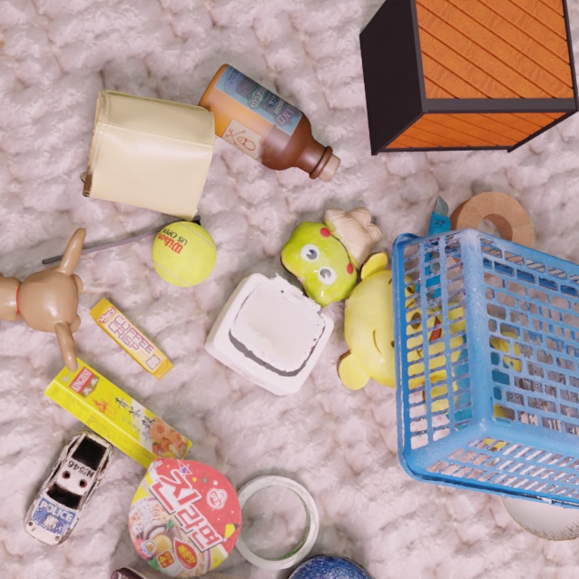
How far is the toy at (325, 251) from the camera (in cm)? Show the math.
Edges: (292, 274), (370, 213)
Actual size ~ 10.6 cm
Size in the image = sqrt((370 - 292)**2 + (274 - 213)**2) = 99 px
Focal length ~ 830 px
Depth = focal length * actual size / size in the image = 830 * 10.6 / 99 = 88.9 cm
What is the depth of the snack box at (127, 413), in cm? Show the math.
Edges: (61, 368), (183, 458)
Actual size ~ 14.8 cm
Size in the image = sqrt((183 - 61)**2 + (458 - 368)**2) = 152 px
Depth = focal length * actual size / size in the image = 830 * 14.8 / 152 = 80.8 cm
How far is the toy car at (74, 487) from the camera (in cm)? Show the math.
Edges: (97, 435), (38, 541)
Actual size ~ 11.6 cm
Size in the image = sqrt((97 - 38)**2 + (541 - 435)**2) = 121 px
Depth = focal length * actual size / size in the image = 830 * 11.6 / 121 = 79.6 cm
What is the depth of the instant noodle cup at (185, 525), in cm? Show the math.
Edges: (185, 459), (185, 577)
Actual size ~ 11.1 cm
Size in the image = 577 - 459 = 118 px
Depth = focal length * actual size / size in the image = 830 * 11.1 / 118 = 78.1 cm
